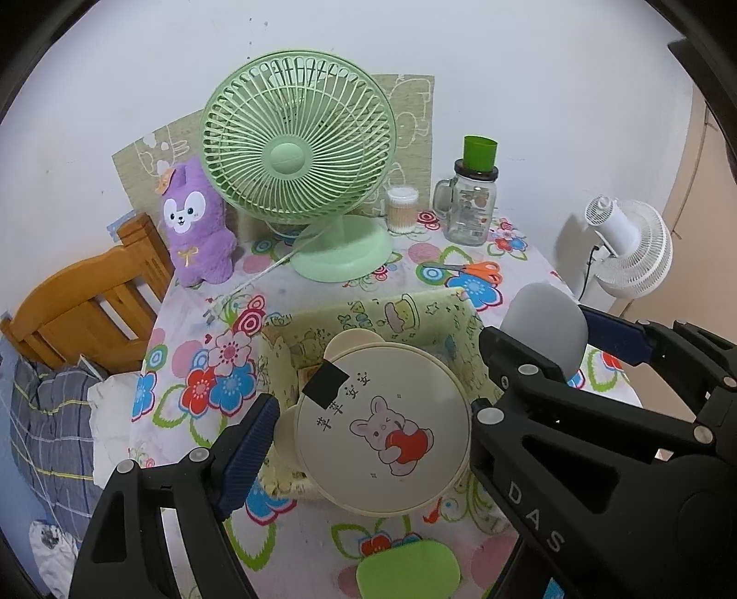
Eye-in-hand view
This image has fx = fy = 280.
The camera is separated from the surface at (377, 271) by 43.3 centimeters.
The surface at (525, 185) and the surface at (541, 325) differ in depth, and the closer of them is the surface at (541, 325).
Comparing the surface at (178, 349) with the surface at (168, 294), the object at greater depth is the surface at (168, 294).
Looking through the camera, the surface at (446, 133) is about 43.4 centimeters away.
